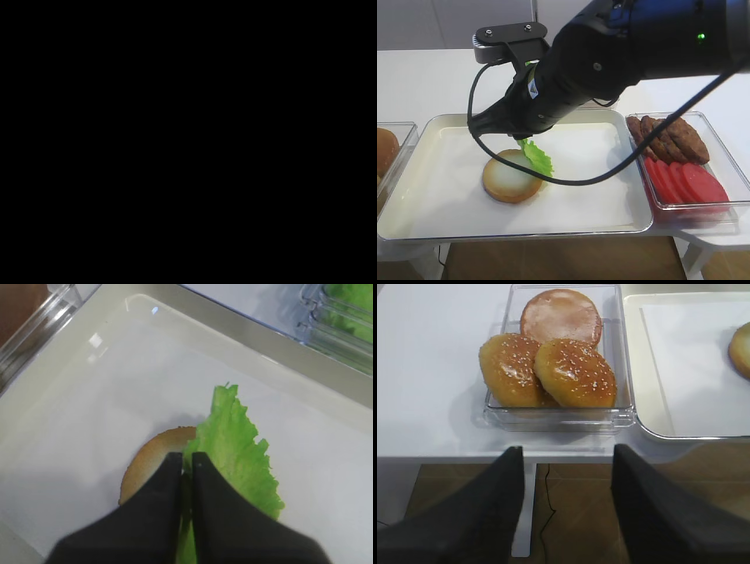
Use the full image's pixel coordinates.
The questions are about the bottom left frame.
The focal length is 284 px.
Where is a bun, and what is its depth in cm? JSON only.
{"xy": [153, 458], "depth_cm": 20.5}
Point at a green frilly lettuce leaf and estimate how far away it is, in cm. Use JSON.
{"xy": [236, 453], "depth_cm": 14.6}
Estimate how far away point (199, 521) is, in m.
0.084
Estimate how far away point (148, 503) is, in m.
0.076
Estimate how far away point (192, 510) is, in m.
0.115
